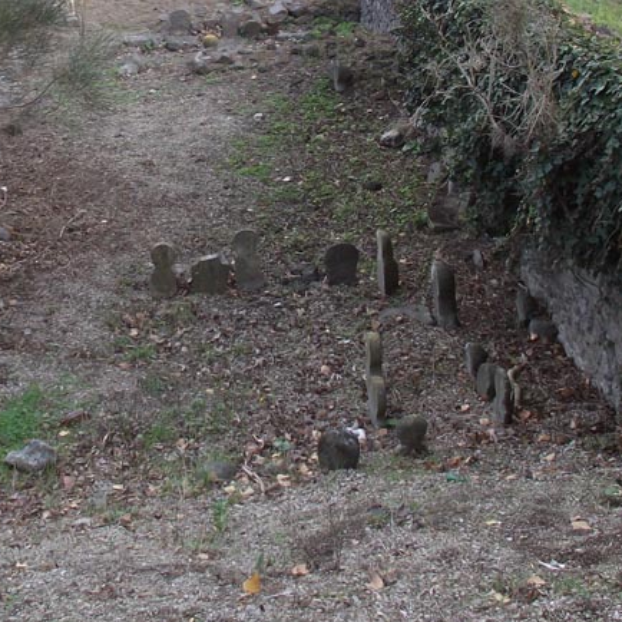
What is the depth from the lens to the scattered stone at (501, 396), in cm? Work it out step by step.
Edge pixels: (506, 369), (500, 427)
Physical size parallel to the image plane ≈ 34.6 cm
Apparent size = √((506 - 500)² + (427 - 369)²) = 58 px
Focal length ≈ 1200 px
Distance from the camera = focal length · physical size / apparent size = 1200 · 34.6 / 58 = 715.9 cm
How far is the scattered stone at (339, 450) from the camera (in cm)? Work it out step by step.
Edge pixels: (316, 450), (361, 449)
Physical size parallel to the image plane ≈ 25.2 cm
Apparent size = √((361 - 316)² + (450 - 449)²) = 45 px
Distance from the camera = focal length · physical size / apparent size = 1200 · 25.2 / 45 = 672.0 cm
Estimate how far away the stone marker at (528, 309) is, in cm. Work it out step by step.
Edge pixels: (523, 286), (528, 328)
Physical size parallel to the image plane ≈ 29.1 cm
Apparent size = √((528 - 523)² + (328 - 286)²) = 42 px
Distance from the camera = focal length · physical size / apparent size = 1200 · 29.1 / 42 = 831.4 cm
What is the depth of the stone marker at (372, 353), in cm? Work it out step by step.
Edge pixels: (373, 331), (373, 375)
Physical size parallel to the image plane ≈ 28.3 cm
Apparent size = 375 - 331 = 44 px
Distance from the camera = focal length · physical size / apparent size = 1200 · 28.3 / 44 = 771.8 cm
